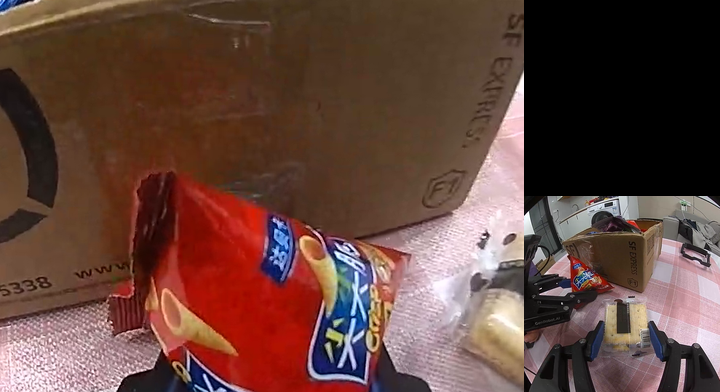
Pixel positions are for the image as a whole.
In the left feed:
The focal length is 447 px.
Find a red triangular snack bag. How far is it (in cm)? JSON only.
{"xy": [273, 340], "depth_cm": 9.0}
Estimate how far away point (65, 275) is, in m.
0.141
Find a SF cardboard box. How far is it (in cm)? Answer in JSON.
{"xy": [215, 100], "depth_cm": 10.5}
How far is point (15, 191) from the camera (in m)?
0.105
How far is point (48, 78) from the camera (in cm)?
8.5
